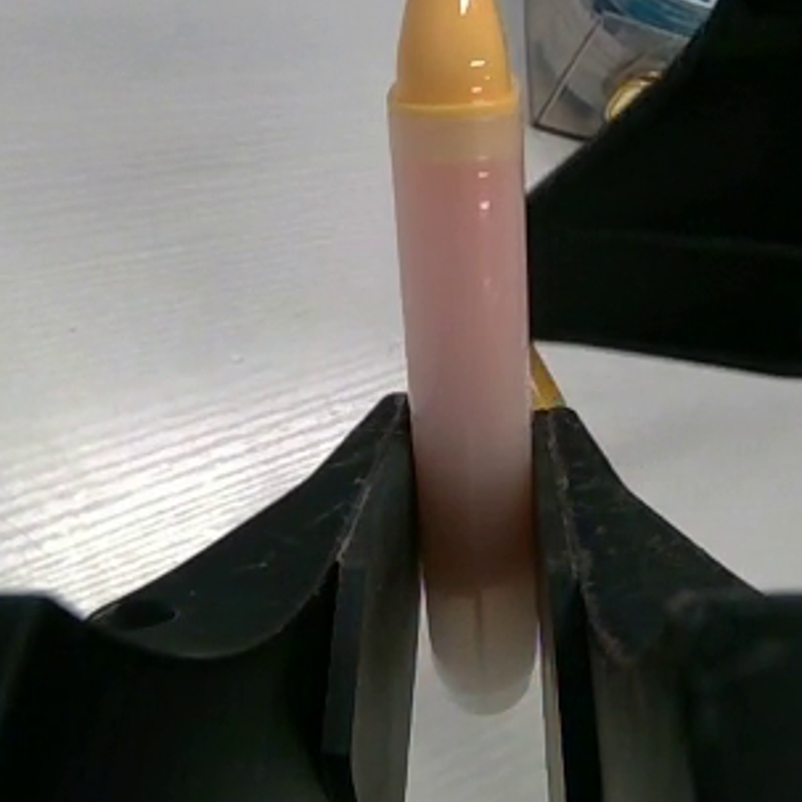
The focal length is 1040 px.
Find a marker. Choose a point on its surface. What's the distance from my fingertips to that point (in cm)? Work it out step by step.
Where the fingertips would meet: at (480, 423), depth: about 14.9 cm
Marker: at (456, 133), depth: about 10.6 cm
Ahead = object depth - fingertip depth = 10.6 - 14.9 = -4.3 cm
Right of the fingertips: about -0.1 cm
Down from the fingertips: about -3.4 cm
Straight-line distance = sqrt(ahead^2 + right^2 + down^2) = sqrt((-4.3)^2 + (-0.1)^2 + (-3.4)^2) = 5.5 cm
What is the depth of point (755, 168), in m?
0.193
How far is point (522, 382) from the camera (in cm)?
12.0
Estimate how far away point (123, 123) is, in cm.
35.2
